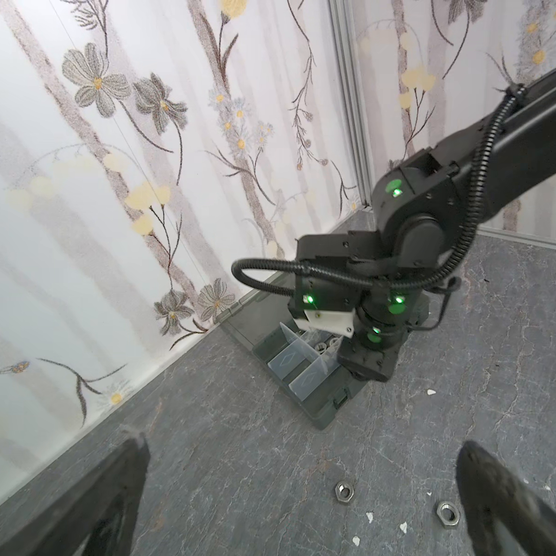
Q: Is the silver nut at pixel (344, 491) left or right of the robot hand?
A: right
Q: Along the tool's pointing axis, how far past the tip is the silver nut at pixel (344, 491)? Round it.
A: 19 cm
Q: Along the tool's up/down axis, how far is the silver nut at pixel (344, 491) from the gripper's pointing line? Round it.
A: down: 35 cm
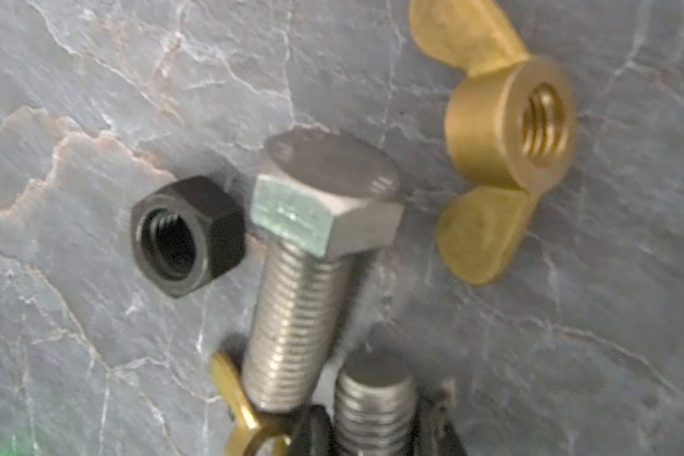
Q: Along the tool's up/down axis, how far is the silver screw at pixel (374, 390) from the gripper's pointing line? Round it.
A: up: 2 cm
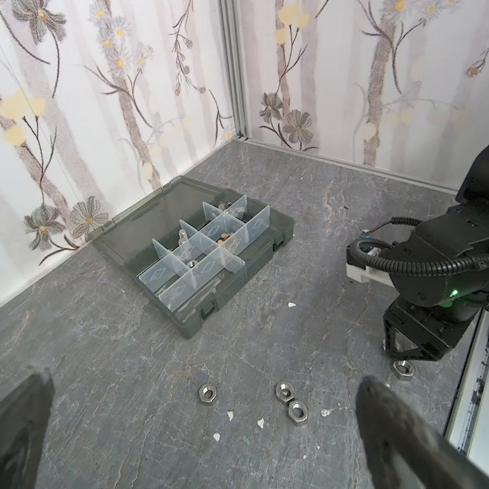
Q: Along the tool's up/down axis, how far is the silver nut at pixel (297, 412) from the gripper's pointing line? Round it.
A: down: 31 cm
